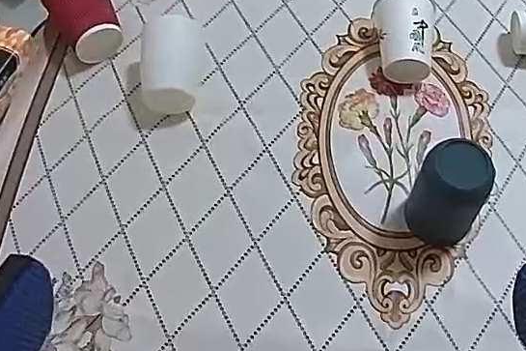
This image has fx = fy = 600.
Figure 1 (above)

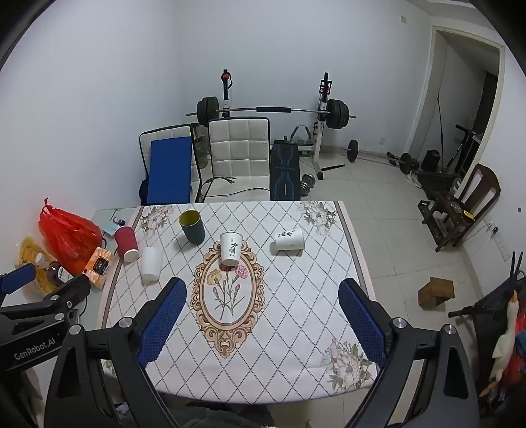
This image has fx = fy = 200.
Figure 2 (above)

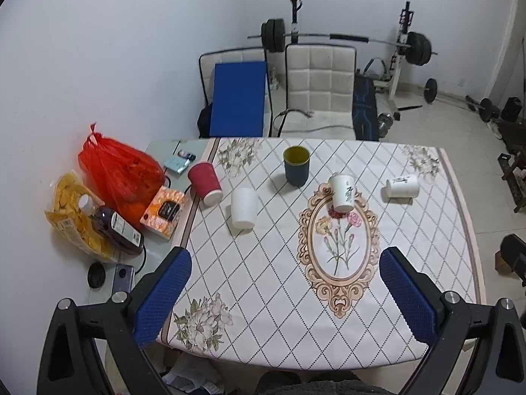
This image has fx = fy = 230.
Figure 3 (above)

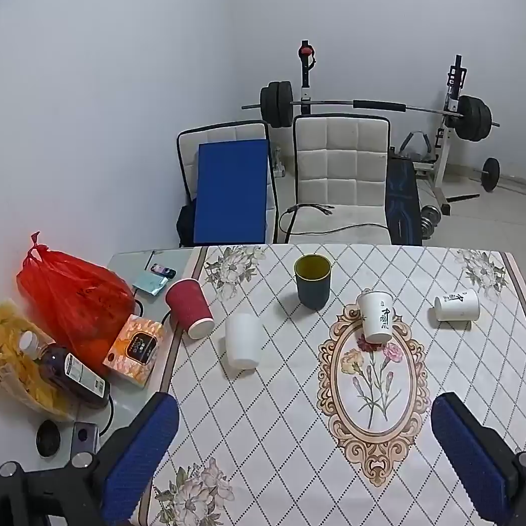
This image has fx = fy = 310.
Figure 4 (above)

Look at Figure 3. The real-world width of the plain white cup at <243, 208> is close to 68 mm.
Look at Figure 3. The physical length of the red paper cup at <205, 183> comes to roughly 128 mm.
